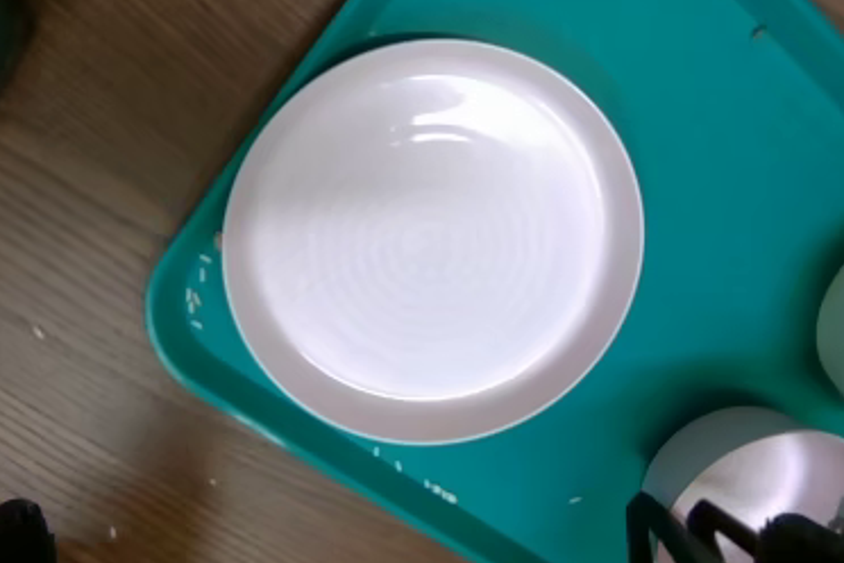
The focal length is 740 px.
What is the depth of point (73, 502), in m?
0.368
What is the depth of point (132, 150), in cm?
31.4
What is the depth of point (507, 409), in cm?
36.5
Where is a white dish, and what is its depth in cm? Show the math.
Location: (436, 223)
Edge pixels: (223, 242), (643, 242)
Apparent size = 643 − 223 = 420 px
Real size ≈ 19.1 cm
Depth = focal length × real size ÷ apparent size = 740 × 19.1 ÷ 420 = 33.7 cm
